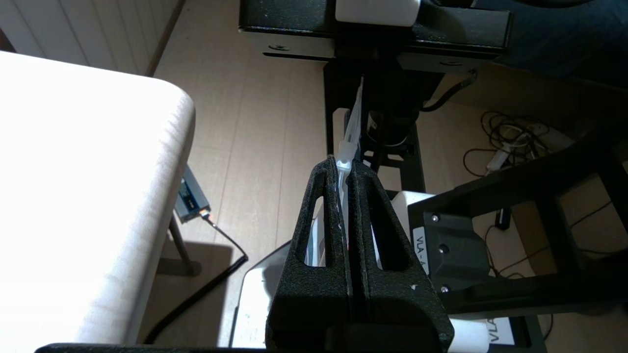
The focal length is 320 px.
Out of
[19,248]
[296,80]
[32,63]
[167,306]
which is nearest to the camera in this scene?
[19,248]

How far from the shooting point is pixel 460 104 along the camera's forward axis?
1.569m

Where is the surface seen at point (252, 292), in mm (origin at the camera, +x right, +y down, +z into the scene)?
(-138, 256, 729)

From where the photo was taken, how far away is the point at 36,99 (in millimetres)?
319

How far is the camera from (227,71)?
132.9 cm

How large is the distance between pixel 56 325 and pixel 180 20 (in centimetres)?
148.0

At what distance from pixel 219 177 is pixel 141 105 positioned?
0.753 meters

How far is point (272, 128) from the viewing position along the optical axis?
1242 millimetres

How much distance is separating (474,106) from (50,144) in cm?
166.8

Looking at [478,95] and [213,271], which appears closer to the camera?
[213,271]

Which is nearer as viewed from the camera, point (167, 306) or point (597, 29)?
point (167, 306)

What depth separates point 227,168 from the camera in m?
1.105

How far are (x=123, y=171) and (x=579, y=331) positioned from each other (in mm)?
1450

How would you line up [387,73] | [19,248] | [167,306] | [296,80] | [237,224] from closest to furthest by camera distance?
[387,73] < [19,248] < [167,306] < [237,224] < [296,80]

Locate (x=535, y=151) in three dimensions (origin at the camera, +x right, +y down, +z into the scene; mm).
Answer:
(1009, -135, 1442)

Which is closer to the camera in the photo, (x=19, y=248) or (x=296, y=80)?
(x=19, y=248)

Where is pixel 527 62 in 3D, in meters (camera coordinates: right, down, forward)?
(0.834, -0.463, 1.231)

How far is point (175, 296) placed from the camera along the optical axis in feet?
2.864

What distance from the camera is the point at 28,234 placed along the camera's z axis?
256 millimetres

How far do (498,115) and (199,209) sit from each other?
1442 mm

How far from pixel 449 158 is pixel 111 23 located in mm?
1301

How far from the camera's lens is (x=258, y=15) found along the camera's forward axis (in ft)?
0.428

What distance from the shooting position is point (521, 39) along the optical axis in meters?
1.164
